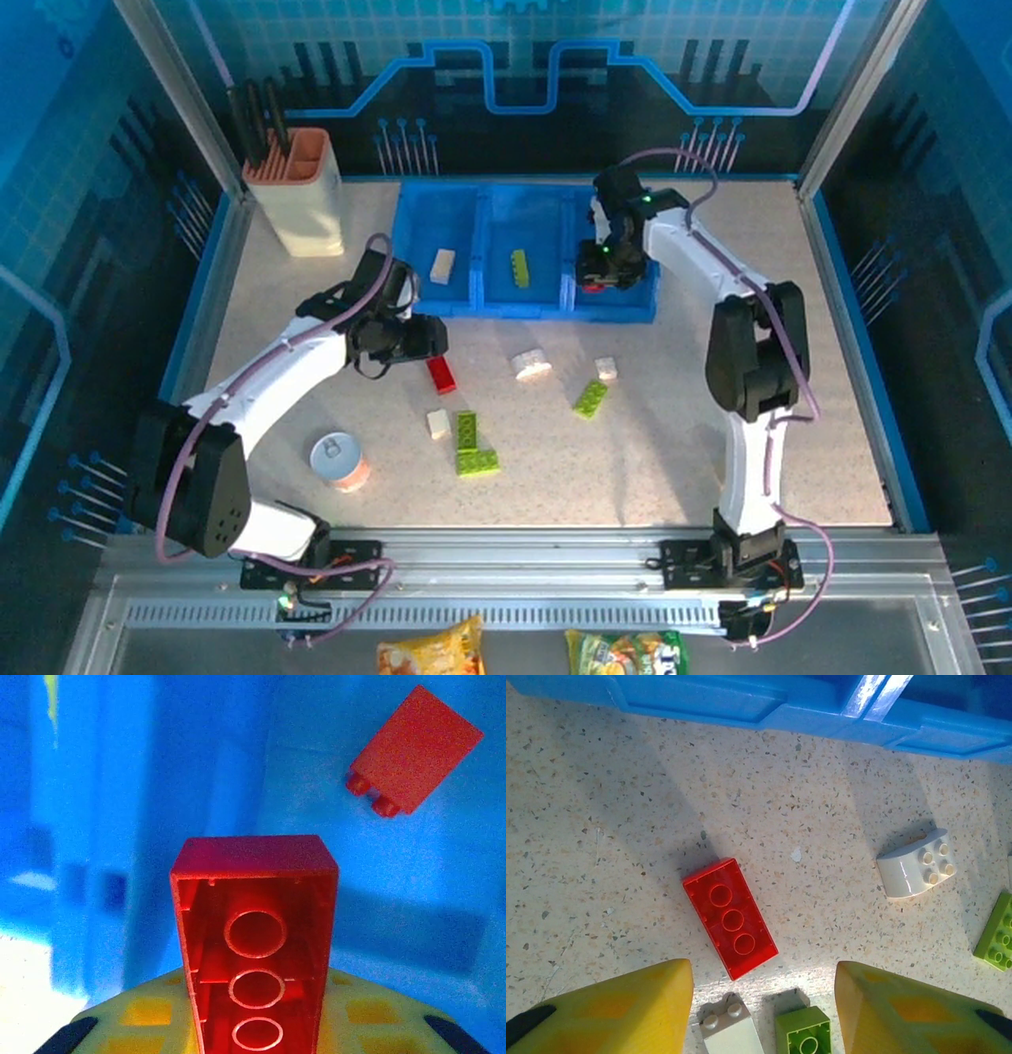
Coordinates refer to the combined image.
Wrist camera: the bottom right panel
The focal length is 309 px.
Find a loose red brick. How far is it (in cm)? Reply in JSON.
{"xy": [730, 918], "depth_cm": 17.4}
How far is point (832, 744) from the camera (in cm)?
21.0
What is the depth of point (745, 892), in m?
0.17
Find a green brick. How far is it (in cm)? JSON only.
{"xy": [803, 1034], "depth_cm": 19.7}
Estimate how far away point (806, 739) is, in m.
0.20
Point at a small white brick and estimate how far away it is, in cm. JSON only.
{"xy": [731, 1030], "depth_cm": 18.5}
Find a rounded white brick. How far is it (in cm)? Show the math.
Pixel: (916, 864)
Edges: (883, 883), (950, 851)
Size in the image = sqrt((950 - 883)**2 + (883 - 851)**2) = 74 px
Actual size ~ 5.1 cm
Depth = focal length * actual size / size in the image = 309 * 5.1 / 74 = 21.3 cm
